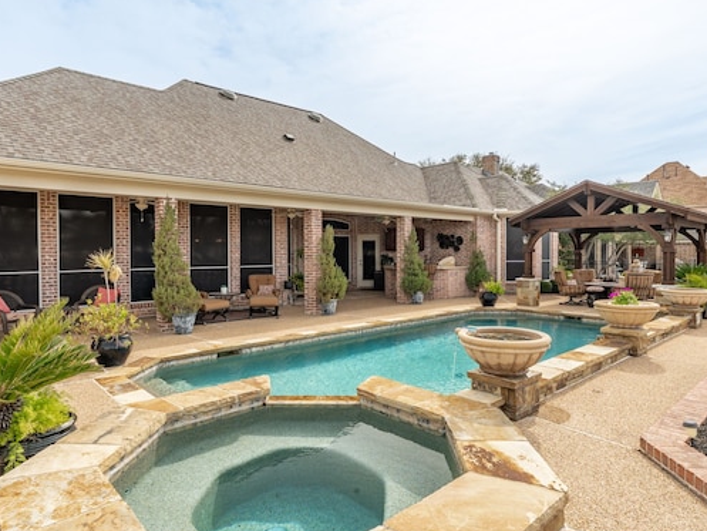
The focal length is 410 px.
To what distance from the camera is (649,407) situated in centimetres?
468

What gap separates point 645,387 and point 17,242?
1148cm

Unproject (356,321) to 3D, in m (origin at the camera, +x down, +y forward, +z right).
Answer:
(1.36, 10.26, 0.07)

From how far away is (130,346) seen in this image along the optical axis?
6260 millimetres

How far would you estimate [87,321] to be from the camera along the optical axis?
610 centimetres

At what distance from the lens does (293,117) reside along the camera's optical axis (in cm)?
1593

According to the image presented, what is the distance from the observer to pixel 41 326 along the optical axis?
10.4 ft

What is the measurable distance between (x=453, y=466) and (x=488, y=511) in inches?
42.6

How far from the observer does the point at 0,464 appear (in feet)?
10.0

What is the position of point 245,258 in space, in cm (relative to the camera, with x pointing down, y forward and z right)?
(-21, 1191, -311)

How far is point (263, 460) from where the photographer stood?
3.87 meters

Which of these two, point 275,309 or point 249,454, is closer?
point 249,454

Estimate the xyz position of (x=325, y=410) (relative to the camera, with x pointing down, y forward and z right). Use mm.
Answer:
(1705, 4902, -336)

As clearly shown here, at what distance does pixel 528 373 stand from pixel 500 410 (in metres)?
0.72

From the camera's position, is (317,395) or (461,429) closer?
(461,429)

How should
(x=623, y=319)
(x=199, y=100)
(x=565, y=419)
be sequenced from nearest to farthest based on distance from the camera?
(x=565, y=419) → (x=623, y=319) → (x=199, y=100)

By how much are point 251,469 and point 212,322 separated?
6.74 metres

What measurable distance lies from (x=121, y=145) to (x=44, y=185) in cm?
227

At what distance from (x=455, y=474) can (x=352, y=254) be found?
13671 mm

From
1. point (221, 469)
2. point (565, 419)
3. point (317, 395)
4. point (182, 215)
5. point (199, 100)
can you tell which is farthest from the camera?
point (199, 100)

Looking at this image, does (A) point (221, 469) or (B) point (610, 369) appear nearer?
(A) point (221, 469)

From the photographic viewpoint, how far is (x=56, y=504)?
2.58 m

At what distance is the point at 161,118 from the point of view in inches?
447
